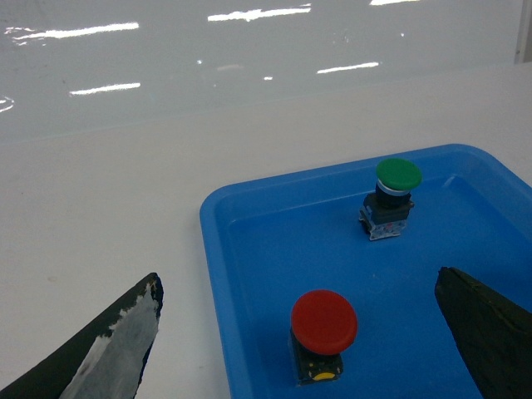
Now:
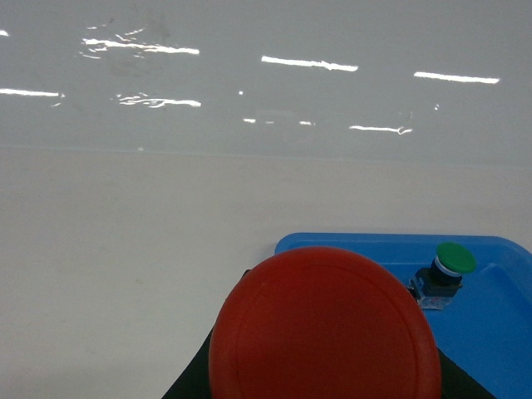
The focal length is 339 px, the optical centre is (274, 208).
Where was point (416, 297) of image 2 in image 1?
[367, 228]
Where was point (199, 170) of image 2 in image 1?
[118, 143]
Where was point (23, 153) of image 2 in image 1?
out of view
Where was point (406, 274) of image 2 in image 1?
[356, 206]
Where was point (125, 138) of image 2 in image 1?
[25, 124]
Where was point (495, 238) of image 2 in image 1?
[451, 146]
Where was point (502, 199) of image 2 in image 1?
[459, 105]
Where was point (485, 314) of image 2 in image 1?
[447, 230]
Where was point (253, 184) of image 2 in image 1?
[180, 144]
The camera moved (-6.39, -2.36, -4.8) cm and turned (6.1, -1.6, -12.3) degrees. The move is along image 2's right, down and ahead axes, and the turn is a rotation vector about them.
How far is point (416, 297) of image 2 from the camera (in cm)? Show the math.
Same point in image 1: (367, 228)
Lens distortion: small
With the camera's turn undone = (367, 228) rotated by (-6.1, 1.6, 12.3) degrees = (368, 286)
Shift in x = 368 - 416 = -48 px
Pixels from centre = 368 - 274 = 94 px
Depth = (focal length * move right - pixels from centre * move ahead) / shift = (339 * (-6.39) - 94 * (-4.8)) / (-48) = (-2166.21 - (-451.2)) / (-48) = -1715.01 / (-48) = 35.7 cm
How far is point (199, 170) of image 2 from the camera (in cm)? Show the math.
Same point in image 1: (118, 143)
Lens distortion: small
With the camera's turn undone = (118, 143) rotated by (-6.1, 1.6, 12.3) degrees = (145, 150)
Shift in x = 145 - 199 = -54 px
Pixels from centre = 145 - 274 = -129 px
Depth = (focal length * move right - pixels from centre * move ahead) / shift = (339 * (-6.39) - (-129) * (-4.8)) / (-54) = (-2166.21 - 619.2) / (-54) = -2785.41 / (-54) = 51.6 cm
